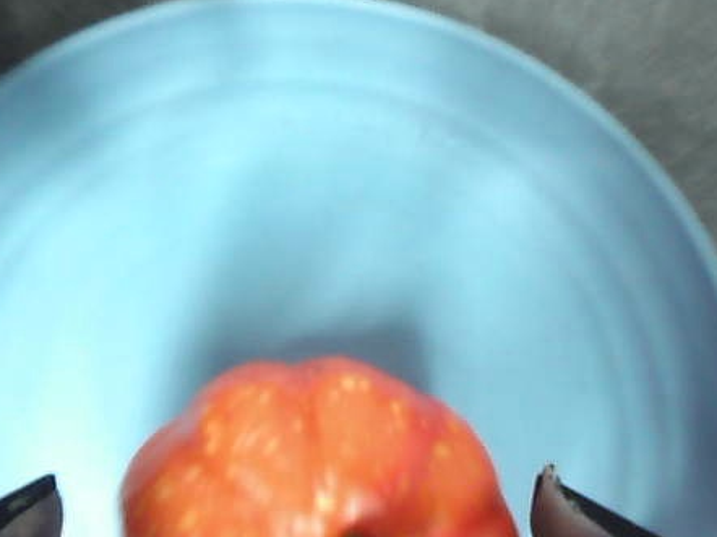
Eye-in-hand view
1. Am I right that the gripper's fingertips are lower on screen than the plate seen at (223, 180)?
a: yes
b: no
a
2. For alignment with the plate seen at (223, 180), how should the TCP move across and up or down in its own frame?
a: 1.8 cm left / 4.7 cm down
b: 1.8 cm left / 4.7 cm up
b
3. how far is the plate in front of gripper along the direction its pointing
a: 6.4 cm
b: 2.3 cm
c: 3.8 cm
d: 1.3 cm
a
